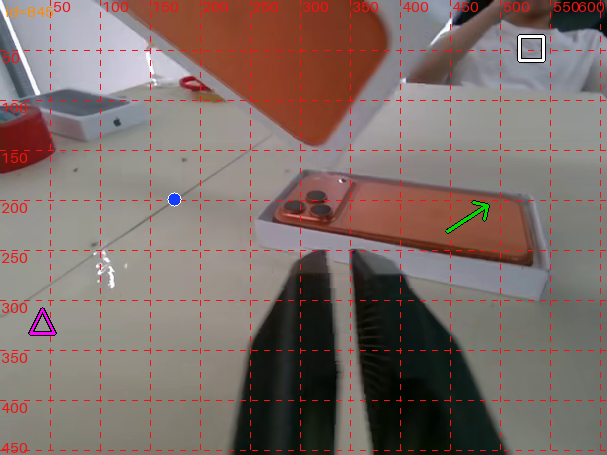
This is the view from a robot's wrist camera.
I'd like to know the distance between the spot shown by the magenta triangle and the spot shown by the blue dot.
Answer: Roughly 144 mm in a straight line.
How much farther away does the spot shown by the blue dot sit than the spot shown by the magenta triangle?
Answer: The spot shown by the blue dot is farther by 116 mm.
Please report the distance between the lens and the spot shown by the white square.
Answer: Estimated at 845 mm.
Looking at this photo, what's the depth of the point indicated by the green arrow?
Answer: Looks like 256 mm.
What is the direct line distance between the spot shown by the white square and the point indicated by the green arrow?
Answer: I get 811 mm.
